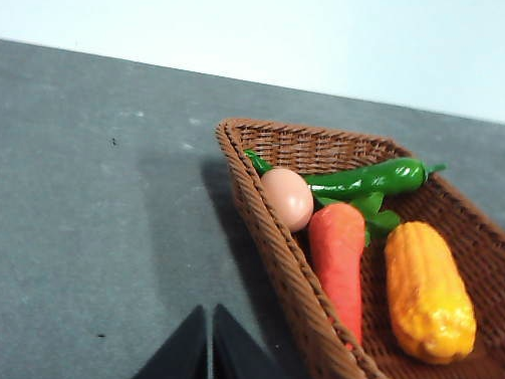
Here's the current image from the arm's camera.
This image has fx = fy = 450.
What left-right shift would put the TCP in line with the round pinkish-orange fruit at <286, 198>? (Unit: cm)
Right: 5.8 cm.

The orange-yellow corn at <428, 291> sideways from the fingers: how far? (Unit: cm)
Right: 12.9 cm.

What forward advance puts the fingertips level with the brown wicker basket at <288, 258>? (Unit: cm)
12.6 cm.

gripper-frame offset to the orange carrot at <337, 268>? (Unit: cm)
Right: 8.2 cm, down: 7.1 cm and forward: 16.1 cm.

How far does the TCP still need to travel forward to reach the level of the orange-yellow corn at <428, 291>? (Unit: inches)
5.2 in.

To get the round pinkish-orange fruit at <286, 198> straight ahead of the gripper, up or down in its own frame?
Down.

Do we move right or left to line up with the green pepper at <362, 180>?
Right.

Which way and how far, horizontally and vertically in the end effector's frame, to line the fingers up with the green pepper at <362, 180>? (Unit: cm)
Right: 13.6 cm and down: 5.0 cm.

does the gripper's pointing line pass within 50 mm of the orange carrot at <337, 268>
No.

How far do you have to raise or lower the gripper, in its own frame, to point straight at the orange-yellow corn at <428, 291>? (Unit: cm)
Down: 7.1 cm.

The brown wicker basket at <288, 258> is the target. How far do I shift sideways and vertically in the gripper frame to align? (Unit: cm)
Right: 4.3 cm and down: 4.6 cm.

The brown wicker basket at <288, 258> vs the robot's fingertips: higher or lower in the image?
Higher.

